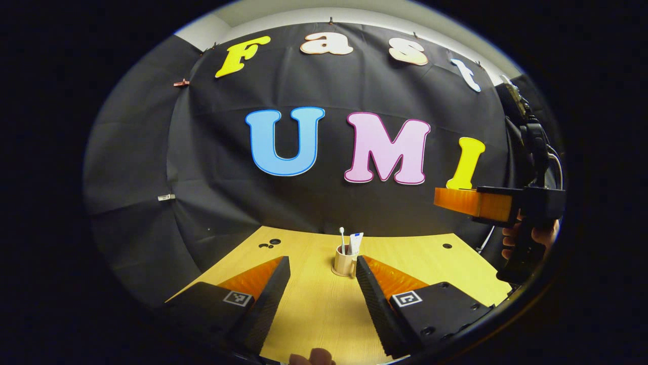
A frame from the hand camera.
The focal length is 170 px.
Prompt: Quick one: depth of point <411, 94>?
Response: 19.9 in

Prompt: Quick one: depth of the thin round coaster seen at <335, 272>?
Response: 19.3 in

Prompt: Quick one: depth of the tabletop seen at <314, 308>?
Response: 12.6 in

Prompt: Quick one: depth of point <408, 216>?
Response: 26.8 in

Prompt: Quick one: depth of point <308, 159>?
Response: 24.5 in

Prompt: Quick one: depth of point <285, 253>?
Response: 23.3 in

